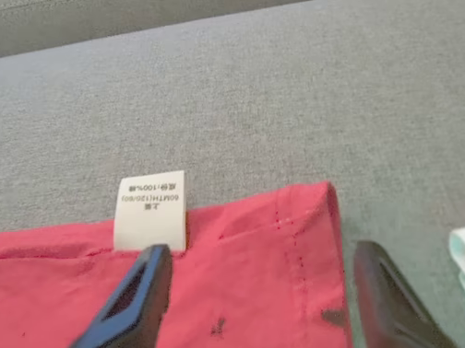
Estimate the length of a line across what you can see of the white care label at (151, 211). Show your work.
True size: about 2.7 cm
Edge pixels: (115, 211), (185, 211)
Size in the image = 185 - 115 = 70 px
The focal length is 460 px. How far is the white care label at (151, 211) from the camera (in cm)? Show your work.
Depth = focal length * true size / size in the image = 460 * 2.7 / 70 = 17.7 cm
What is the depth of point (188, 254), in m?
0.167
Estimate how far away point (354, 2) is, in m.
0.280
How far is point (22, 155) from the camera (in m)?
0.226
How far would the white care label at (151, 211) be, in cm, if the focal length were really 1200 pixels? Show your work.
Depth = focal length * true size / size in the image = 1200 * 2.7 / 70 = 46.3 cm
